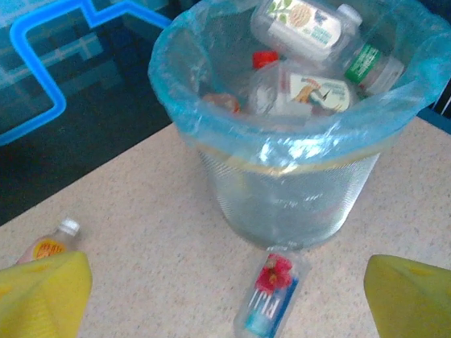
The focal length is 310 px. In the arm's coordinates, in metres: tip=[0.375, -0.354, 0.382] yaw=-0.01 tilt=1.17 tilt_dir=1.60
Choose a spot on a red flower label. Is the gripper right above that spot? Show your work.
Red flower label: pixel (270, 302)
Spot straight below the gripper: below the picture
Gap right in the picture: about 0.023 m
Gap up in the picture: about 0.073 m
Picture right, in the arm's axes = (cos(yaw), sin(yaw)) = (cos(-0.01), sin(-0.01)) = (1.000, -0.010)
Picture up, in the arm's axes = (-sin(yaw), cos(yaw)) = (0.010, 1.000)
Move = gap right * picture right + gap up * picture up = 0.023 * (1.000, -0.010) + 0.073 * (0.010, 1.000) = (0.024, 0.073) m
Goal = tip + move = (0.375, -0.354) + (0.024, 0.073) = (0.399, -0.281) m
Distance to move = sqrt(0.024^2 + 0.073^2) = 0.077 m
Lined up (within 0.02 m)? 0.077 >= 0.02, so no
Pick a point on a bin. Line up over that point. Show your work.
Bin: pixel (286, 196)
Spot straight below the gripper: below the picture
Gap right in the picture: about 0.044 m
Gap up in the picture: about 0.142 m
Picture right, in the arm's axes = (cos(yaw), sin(yaw)) = (cos(-0.01), sin(-0.01)) = (1.000, -0.010)
Picture up, in the arm's axes = (-sin(yaw), cos(yaw)) = (0.010, 1.000)
Move = gap right * picture right + gap up * picture up = 0.044 * (1.000, -0.010) + 0.142 * (0.010, 1.000) = (0.045, 0.142) m
Goal = tip + move = (0.375, -0.354) + (0.045, 0.142) = (0.420, -0.212) m
Distance to move = sqrt(0.045^2 + 0.142^2) = 0.149 m
Lined up before the move (within 0.02 m)? 0.149 >= 0.02, so no
